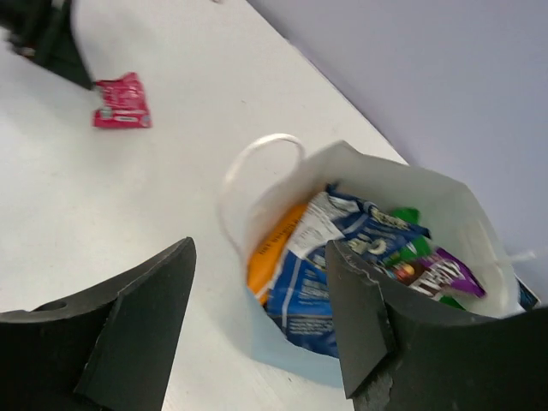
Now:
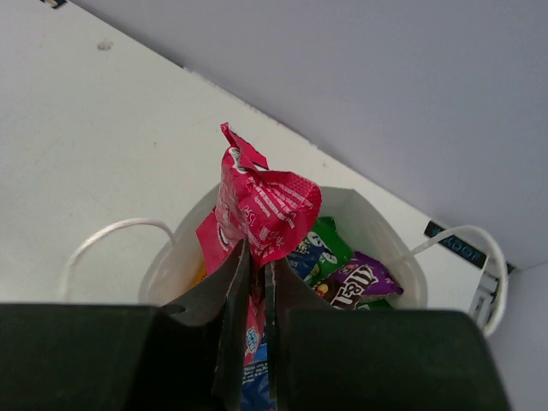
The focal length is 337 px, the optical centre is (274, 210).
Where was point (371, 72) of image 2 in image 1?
[484, 84]
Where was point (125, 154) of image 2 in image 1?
[212, 103]
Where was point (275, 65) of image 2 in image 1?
[382, 56]
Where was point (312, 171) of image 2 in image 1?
hidden
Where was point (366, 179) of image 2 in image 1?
hidden
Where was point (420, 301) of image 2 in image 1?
[506, 309]
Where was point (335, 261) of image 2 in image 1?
[415, 252]
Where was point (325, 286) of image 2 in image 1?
[411, 268]
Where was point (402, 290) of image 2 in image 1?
[483, 294]
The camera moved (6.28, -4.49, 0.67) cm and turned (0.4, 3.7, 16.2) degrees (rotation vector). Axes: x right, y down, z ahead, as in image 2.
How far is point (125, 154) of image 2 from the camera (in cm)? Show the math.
In image 1: (212, 103)
Lens distortion: small
With the camera's turn undone = (212, 103) rotated by (-0.4, -3.7, -16.2) degrees = (162, 129)
Shift in x = 162 - 125 = 37 px
Pixels from centre = 162 - 274 = -112 px
Depth = (focal length · move right - pixels from centre · move ahead) / shift = (337 · 6.28 - (-112) · 0.67) / 37 = (2116.36 - (-75.04)) / 37 = 2191.4 / 37 = 59.2 cm
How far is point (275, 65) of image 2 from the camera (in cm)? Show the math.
In image 1: (382, 56)
Lens distortion: small
With the camera's turn undone = (382, 56) rotated by (-0.4, -3.7, -16.2) degrees = (313, 40)
Shift in x = 313 - 275 = 38 px
Pixels from centre = 313 - 274 = 39 px
Depth = (focal length · move right - pixels from centre · move ahead) / shift = (337 · 6.28 - 39 · 0.67) / 38 = (2116.36 - 26.13) / 38 = 2090.23 / 38 = 55.0 cm
